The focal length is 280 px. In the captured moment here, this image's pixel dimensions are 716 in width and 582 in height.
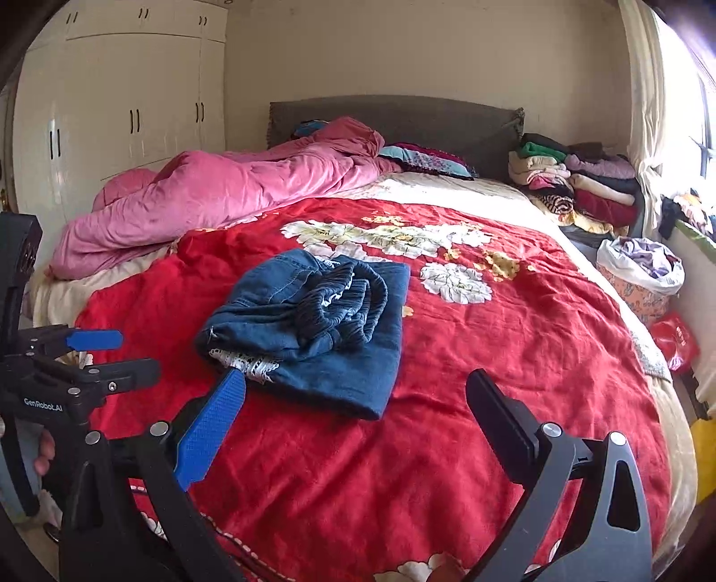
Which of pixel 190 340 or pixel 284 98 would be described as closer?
pixel 190 340

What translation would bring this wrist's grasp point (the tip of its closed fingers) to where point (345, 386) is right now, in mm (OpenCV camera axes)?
(-9, 35, 76)

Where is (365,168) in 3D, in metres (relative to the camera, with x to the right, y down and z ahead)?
(0.048, -0.578, 1.168)

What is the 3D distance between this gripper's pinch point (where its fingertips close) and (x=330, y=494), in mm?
107

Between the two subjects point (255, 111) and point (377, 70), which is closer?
point (377, 70)

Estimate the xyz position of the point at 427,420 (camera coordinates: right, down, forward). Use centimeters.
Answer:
(5.7, 10.0, 19.7)

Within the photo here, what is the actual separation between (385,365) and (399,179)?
129.3cm

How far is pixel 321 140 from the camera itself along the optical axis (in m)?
1.496

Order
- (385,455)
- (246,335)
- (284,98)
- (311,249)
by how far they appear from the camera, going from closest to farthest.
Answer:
1. (385,455)
2. (246,335)
3. (311,249)
4. (284,98)

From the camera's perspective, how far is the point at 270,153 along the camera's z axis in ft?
4.458

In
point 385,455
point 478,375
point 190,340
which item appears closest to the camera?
point 478,375

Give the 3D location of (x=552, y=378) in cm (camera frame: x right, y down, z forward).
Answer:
(20.6, 8.7, 22.2)

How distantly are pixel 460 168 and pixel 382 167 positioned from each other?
0.512m

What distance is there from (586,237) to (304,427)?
70.24 inches

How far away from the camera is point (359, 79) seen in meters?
1.799

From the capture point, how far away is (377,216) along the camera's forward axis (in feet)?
2.080

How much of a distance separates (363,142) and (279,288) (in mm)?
1496

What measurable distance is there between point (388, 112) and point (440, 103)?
1.366 feet

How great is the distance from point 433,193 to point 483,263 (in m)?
0.635

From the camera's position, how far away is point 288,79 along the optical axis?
76.17 inches

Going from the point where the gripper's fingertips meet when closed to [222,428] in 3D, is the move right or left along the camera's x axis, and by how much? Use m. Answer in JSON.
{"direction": "left", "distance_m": 0.051}

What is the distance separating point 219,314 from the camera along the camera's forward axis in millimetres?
236

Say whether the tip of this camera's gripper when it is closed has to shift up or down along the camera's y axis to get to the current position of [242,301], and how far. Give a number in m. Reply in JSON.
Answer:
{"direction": "up", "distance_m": 0.030}

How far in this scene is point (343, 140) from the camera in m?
1.448

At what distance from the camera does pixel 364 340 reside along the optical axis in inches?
9.50

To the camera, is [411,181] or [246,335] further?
[411,181]

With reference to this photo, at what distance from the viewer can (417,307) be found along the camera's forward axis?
32.7cm
